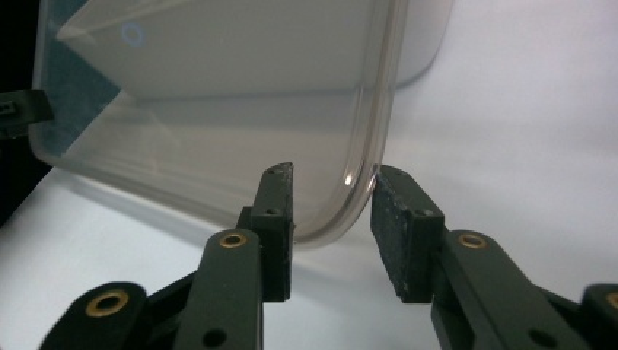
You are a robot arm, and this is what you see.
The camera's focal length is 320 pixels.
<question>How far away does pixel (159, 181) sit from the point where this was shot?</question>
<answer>The camera sees pixel (159, 181) at a depth of 0.229 m.</answer>
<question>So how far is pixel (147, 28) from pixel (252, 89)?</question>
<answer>The distance from pixel (147, 28) to pixel (252, 89) is 0.079 m.</answer>
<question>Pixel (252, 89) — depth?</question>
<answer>The distance from the camera to pixel (252, 89) is 0.216 m.</answer>
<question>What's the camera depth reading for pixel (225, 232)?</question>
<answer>From the lens, pixel (225, 232) is about 0.072 m away.</answer>
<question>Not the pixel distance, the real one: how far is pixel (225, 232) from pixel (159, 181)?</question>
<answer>The vector from pixel (225, 232) to pixel (159, 181) has a length of 0.180 m.</answer>
